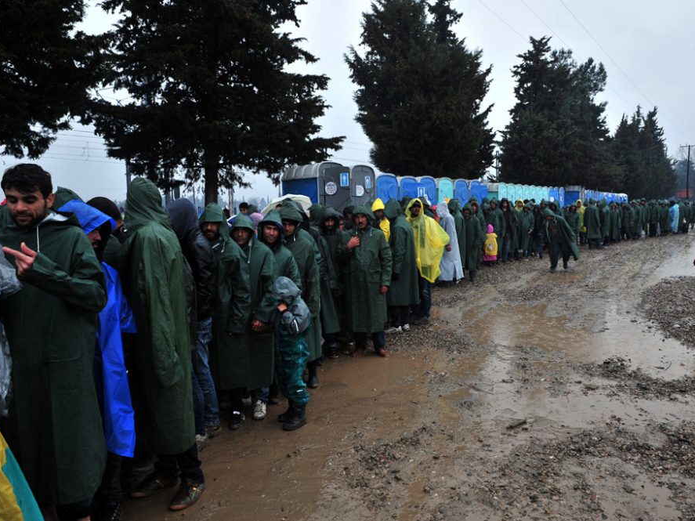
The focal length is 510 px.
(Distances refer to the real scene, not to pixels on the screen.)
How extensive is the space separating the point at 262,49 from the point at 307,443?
13980mm

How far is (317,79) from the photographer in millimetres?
17268

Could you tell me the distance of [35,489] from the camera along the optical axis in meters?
2.52

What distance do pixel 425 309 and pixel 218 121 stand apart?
9123 mm

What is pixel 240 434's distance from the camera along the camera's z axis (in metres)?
4.37

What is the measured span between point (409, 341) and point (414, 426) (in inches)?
110

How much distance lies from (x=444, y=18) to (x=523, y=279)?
23208 mm

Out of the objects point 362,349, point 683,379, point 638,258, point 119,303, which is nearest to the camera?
point 119,303

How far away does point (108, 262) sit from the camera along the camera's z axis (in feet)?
10.5

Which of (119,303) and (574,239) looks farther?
(574,239)

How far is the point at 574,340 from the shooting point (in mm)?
7057

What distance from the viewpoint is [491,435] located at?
13.6 ft

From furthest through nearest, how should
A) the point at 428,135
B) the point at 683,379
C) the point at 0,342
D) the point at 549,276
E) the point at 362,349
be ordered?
the point at 428,135 > the point at 549,276 > the point at 362,349 > the point at 683,379 > the point at 0,342

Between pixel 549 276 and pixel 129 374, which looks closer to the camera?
pixel 129 374

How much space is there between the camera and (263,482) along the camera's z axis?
3.56 m

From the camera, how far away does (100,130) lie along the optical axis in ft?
48.9

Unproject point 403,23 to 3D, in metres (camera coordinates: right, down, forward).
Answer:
(2.86, -12.17, 26.20)

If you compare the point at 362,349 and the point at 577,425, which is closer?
the point at 577,425

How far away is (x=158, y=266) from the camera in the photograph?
9.86ft

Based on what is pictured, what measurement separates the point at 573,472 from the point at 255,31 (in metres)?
14.5

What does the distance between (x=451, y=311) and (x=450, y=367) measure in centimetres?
328

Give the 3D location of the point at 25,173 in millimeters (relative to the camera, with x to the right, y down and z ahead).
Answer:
(-1496, -404, 2424)

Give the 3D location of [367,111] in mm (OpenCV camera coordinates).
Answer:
(1086, -7876, 27090)
